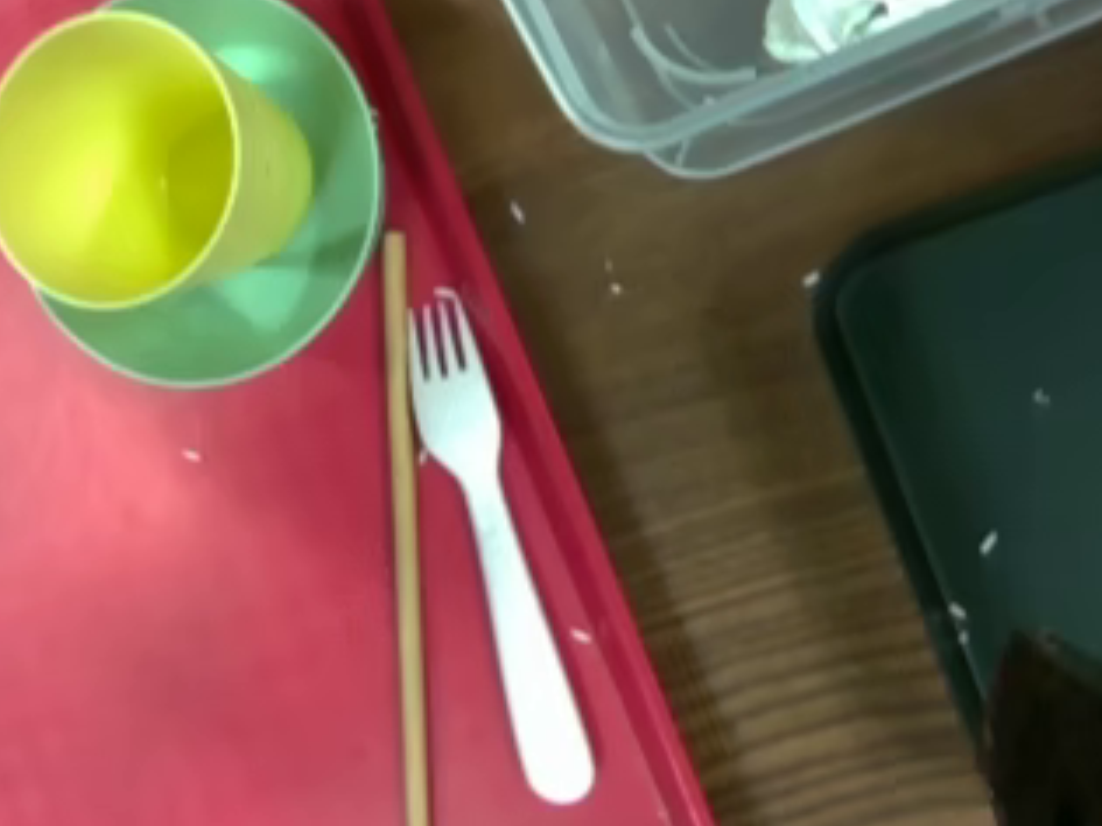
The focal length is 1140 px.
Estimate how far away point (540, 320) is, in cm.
35.7
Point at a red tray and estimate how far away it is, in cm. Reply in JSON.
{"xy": [124, 596], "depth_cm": 39.2}
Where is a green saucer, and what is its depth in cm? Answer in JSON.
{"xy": [225, 330], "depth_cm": 33.9}
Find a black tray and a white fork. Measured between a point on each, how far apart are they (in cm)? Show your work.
Black tray: pixel (1033, 316), depth ≈ 32.0 cm
White fork: pixel (460, 425), depth ≈ 35.2 cm
Offset in the image plane ≈ 16.6 cm
Depth offset = 35.2 − 32.0 = 3.2 cm
Total distance = √(offset in the image plane² + depth offset²) = √(16.6² + 3.2²) = 16.9 cm
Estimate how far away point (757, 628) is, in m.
0.341
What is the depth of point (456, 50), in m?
0.363
